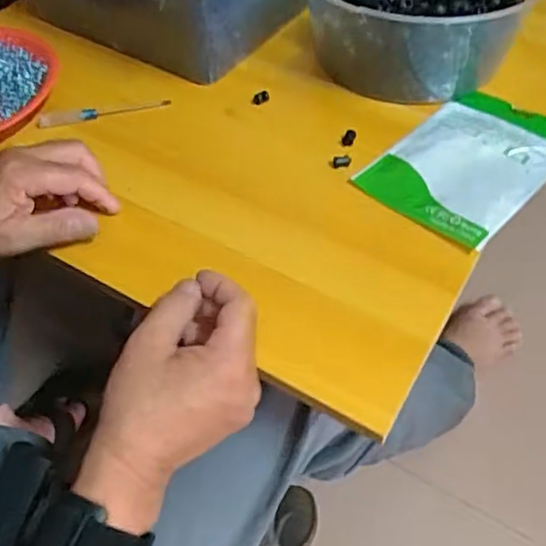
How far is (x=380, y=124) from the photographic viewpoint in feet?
1.832

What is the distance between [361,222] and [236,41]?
0.249 m

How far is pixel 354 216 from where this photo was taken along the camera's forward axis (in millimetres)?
503

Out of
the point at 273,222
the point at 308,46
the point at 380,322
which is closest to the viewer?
the point at 380,322

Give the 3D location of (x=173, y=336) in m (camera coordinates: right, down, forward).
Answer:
(-0.061, 0.038, 0.381)

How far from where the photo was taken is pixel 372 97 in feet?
1.935

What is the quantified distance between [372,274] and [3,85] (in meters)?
0.395

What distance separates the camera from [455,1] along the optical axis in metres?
0.578

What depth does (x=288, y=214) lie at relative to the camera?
50.9cm

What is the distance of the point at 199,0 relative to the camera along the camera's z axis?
1.738ft

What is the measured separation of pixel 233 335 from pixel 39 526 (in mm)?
149

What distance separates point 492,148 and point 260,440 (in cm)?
30.8

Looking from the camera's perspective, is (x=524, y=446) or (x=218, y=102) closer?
(x=218, y=102)

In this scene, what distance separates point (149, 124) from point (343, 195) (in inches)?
7.88

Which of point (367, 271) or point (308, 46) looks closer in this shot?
point (367, 271)

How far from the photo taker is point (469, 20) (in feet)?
1.622

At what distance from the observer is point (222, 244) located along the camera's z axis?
0.487m

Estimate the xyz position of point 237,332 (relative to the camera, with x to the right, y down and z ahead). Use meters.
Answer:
(-0.021, 0.035, 0.377)

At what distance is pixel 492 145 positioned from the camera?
533 millimetres

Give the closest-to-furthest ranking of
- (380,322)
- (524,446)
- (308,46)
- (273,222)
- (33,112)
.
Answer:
(380,322), (273,222), (33,112), (308,46), (524,446)

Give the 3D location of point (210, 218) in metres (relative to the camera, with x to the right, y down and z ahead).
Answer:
(-0.051, -0.044, 0.504)

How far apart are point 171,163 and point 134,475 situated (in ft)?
0.940
